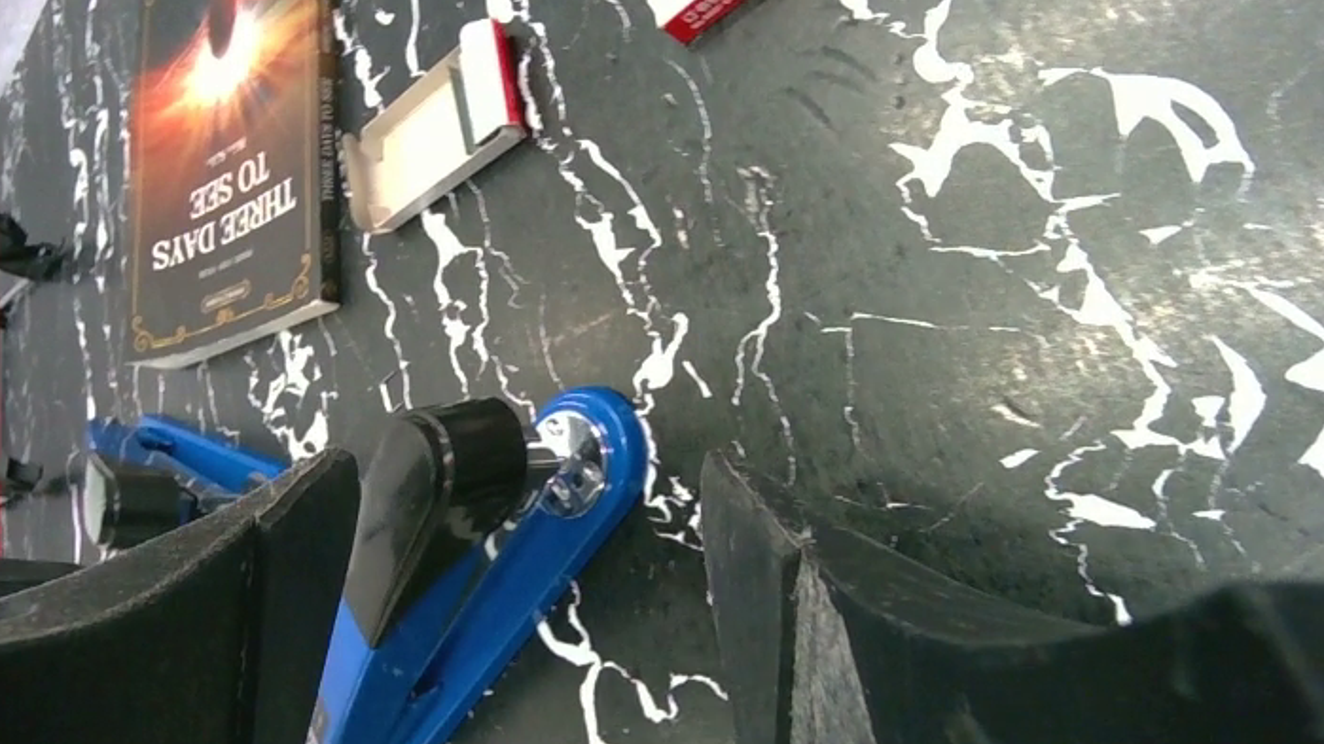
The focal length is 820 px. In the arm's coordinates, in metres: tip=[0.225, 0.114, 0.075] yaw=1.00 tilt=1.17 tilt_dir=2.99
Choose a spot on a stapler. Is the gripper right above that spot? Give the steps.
Stapler: pixel (497, 495)
Where the gripper would land: (720, 469)
Gap right in the image ≈ -0.029 m
Gap up in the image ≈ -0.005 m
Image right, in the arm's axes = (cos(yaw), sin(yaw)) = (cos(1.00), sin(1.00)) = (0.540, 0.841)
Image up, in the arm's axes = (-sin(yaw), cos(yaw)) = (-0.841, 0.540)
Move = gap right × image right + gap up × image up = -0.029 × (0.540, 0.841) + (-0.005) × (-0.841, 0.540) = (-0.011, -0.027) m
Goal = tip + move = (0.225, 0.114) + (-0.011, -0.027) = (0.214, 0.087) m
Distance to move = √((-0.011)² + (-0.027)²) = 0.029 m
Lined up (within 0.02 m)? 0.029 ≥ 0.02, so no
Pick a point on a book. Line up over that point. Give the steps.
Book: pixel (233, 144)
Where the gripper would land: (720, 469)
Gap right in the image ≈ -0.234 m
Gap up in the image ≈ 0.144 m
Image right, in the arm's axes = (cos(yaw), sin(yaw)) = (cos(1.00), sin(1.00)) = (0.540, 0.841)
Image up, in the arm's axes = (-sin(yaw), cos(yaw)) = (-0.841, 0.540)
Move = gap right × image right + gap up × image up = -0.234 × (0.540, 0.841) + 0.144 × (-0.841, 0.540) = (-0.247, -0.119) m
Goal = tip + move = (0.225, 0.114) + (-0.247, -0.119) = (-0.022, -0.005) m
Distance to move = √((-0.247)² + (-0.119)²) = 0.274 m
Lined up to begin with (within 0.02 m)? 0.274 ≥ 0.02, so no
